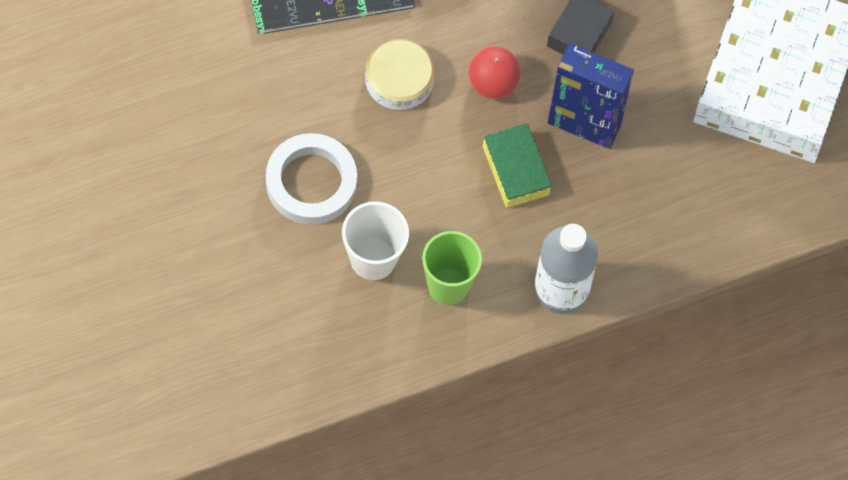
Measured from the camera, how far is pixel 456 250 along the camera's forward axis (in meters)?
4.482

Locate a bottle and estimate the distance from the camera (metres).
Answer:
(566, 269), 4.395 metres

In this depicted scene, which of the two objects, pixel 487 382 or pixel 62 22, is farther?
pixel 487 382

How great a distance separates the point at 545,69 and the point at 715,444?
0.766 meters

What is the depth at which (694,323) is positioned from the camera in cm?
522.5

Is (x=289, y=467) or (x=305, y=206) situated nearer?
(x=305, y=206)

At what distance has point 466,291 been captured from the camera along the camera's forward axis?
448.0 centimetres

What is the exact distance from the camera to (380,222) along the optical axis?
177.11 inches

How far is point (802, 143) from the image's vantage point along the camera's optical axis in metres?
4.563

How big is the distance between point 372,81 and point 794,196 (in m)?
0.540

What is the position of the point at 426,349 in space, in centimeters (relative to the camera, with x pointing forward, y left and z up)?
(448.7, -0.3, -13.2)

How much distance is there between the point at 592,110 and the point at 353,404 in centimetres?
46.2

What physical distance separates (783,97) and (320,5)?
0.589m

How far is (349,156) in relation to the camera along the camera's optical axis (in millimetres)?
4551

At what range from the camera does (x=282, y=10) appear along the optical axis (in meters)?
4.637

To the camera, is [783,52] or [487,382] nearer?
[783,52]

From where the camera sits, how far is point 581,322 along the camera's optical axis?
4.509 metres

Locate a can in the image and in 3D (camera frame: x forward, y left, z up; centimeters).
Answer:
[399, 74], at (458.4, 3.0, 20.4)

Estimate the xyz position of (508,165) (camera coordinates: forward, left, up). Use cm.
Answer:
(454.8, -10.4, 9.1)
